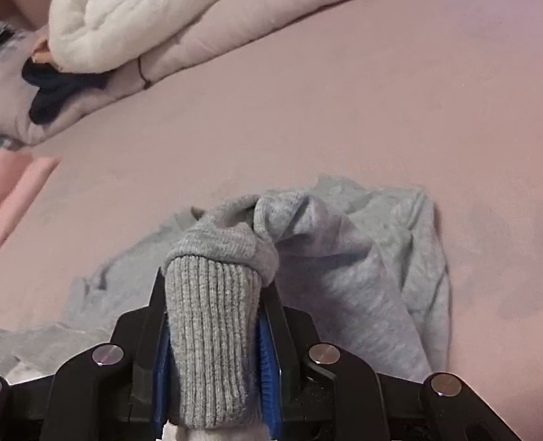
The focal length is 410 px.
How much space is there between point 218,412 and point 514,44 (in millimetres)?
422

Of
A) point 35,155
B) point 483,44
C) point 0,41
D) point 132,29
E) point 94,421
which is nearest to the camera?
point 94,421

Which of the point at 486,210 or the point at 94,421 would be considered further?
the point at 486,210

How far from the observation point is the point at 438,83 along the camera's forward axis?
36.0 centimetres

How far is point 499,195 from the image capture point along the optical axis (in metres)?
0.26

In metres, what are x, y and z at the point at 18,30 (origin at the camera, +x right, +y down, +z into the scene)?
(-1.015, -0.761, 1.279)

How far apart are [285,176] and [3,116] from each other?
0.90 m

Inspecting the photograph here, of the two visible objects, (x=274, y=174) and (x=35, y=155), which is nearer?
(x=274, y=174)

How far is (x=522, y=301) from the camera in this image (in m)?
0.21

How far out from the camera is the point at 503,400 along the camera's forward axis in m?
0.18

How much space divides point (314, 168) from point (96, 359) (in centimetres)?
30.9

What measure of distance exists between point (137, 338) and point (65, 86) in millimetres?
859

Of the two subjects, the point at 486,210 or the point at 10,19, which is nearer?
the point at 486,210

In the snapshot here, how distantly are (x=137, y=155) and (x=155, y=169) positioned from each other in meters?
0.08

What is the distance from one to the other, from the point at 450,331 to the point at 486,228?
77mm

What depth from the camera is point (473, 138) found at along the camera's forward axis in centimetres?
30.0

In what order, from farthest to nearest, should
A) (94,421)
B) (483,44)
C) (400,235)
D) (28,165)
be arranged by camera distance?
(28,165) > (483,44) > (400,235) > (94,421)

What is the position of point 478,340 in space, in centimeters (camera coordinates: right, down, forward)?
(12.2, 7.2, 20.9)

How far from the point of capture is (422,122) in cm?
34.1

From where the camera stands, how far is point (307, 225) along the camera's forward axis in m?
0.13

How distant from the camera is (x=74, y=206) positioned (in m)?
0.57

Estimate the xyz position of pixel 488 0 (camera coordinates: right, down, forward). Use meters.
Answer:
(0.281, -0.257, 0.396)

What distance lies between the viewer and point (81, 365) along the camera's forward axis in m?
0.07
